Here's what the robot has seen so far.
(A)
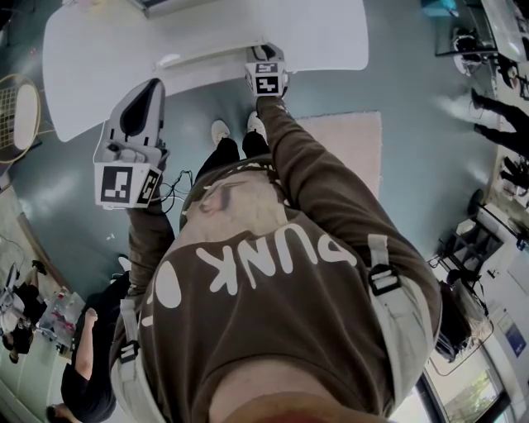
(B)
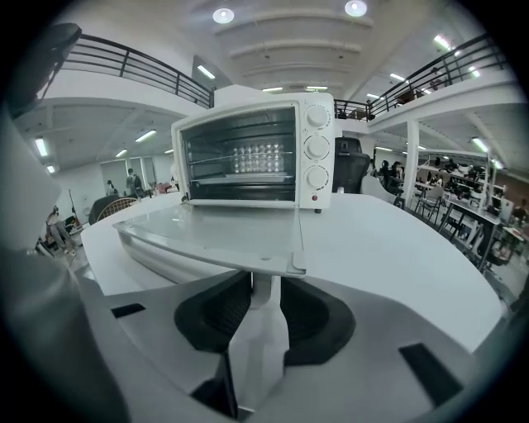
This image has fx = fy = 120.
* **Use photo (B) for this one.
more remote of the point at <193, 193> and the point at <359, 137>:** The point at <359, 137>.
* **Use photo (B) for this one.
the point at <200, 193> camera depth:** 37.5 centimetres.
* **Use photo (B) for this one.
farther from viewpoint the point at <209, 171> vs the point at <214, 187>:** The point at <209, 171>.
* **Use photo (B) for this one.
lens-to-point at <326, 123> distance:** 21.1 centimetres.
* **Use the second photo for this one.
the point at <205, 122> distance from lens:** 27.0 centimetres.
